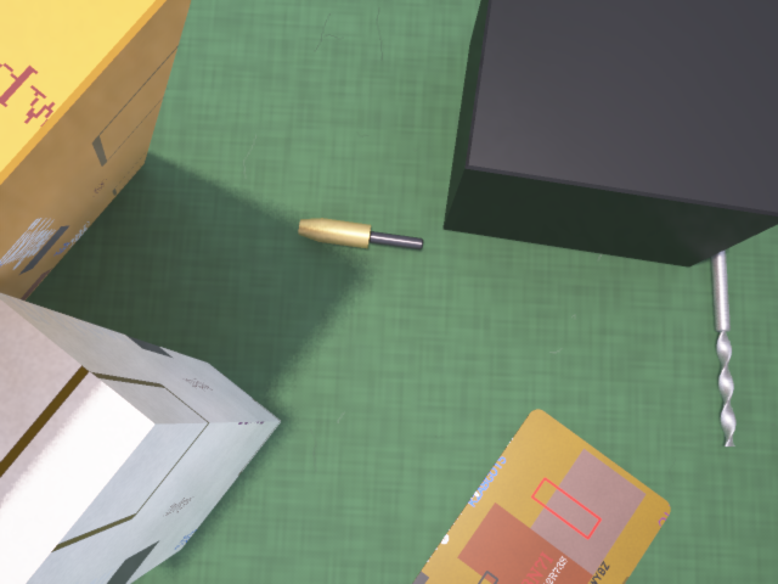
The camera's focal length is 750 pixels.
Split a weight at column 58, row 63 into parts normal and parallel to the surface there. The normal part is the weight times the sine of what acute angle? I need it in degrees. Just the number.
67
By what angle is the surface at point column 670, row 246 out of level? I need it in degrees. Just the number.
90
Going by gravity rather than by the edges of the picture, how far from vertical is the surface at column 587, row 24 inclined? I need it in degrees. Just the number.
90
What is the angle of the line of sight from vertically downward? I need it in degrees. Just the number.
10
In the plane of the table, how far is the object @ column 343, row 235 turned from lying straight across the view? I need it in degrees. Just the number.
8
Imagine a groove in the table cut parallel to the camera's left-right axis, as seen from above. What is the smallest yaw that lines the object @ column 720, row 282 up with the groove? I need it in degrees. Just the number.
89
